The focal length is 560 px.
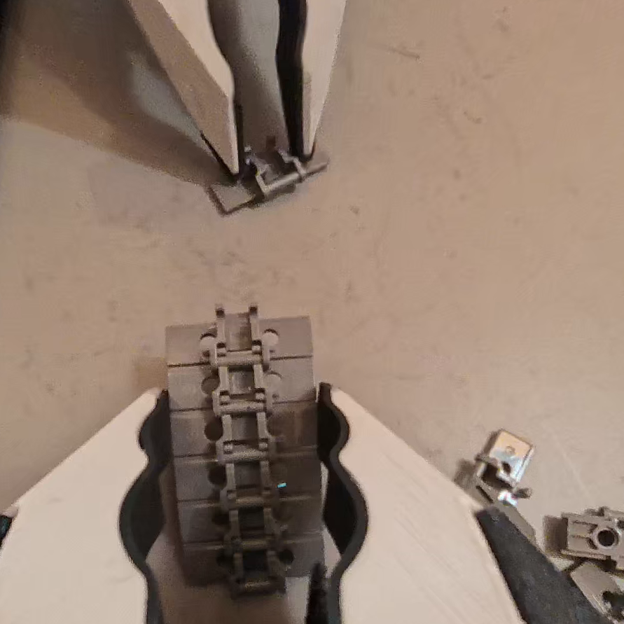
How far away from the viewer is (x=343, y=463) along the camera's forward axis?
4.02 inches

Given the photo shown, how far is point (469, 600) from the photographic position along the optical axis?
0.072m

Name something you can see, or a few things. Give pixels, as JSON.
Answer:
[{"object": "assembled grey track chain", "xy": [244, 454]}]

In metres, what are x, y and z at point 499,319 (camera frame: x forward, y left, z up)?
(0.186, -0.057, -0.005)

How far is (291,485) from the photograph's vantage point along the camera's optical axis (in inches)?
5.48

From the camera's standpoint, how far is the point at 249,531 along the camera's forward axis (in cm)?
13.7

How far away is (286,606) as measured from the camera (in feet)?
0.459

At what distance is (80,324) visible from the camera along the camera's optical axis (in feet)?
0.546

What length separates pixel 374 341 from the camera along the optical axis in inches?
6.99

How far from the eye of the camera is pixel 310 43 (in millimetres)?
175

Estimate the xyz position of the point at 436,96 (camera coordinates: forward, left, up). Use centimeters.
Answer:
(21.8, -4.0, 6.7)
